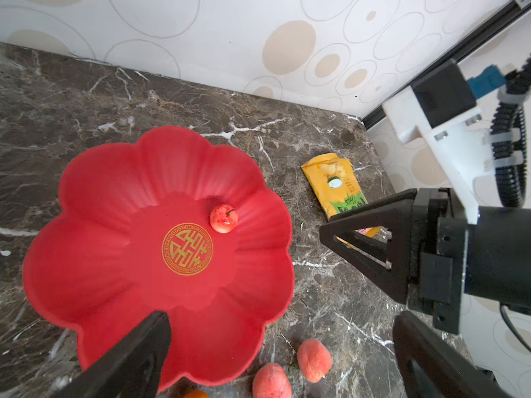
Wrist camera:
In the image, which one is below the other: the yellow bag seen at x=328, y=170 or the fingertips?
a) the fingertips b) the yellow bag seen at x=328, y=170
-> a) the fingertips
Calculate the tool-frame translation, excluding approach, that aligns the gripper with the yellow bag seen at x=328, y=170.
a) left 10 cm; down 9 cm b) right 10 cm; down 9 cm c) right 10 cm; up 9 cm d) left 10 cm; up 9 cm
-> b) right 10 cm; down 9 cm
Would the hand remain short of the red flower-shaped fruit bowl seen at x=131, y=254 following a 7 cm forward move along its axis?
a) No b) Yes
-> b) Yes
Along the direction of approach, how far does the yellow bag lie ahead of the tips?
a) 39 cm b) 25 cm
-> a) 39 cm
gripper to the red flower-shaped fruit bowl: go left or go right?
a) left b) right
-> a) left
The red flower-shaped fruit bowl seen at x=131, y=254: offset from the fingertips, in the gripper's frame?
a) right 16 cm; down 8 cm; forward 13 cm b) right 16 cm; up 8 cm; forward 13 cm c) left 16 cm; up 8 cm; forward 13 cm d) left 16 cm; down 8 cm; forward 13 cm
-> d) left 16 cm; down 8 cm; forward 13 cm
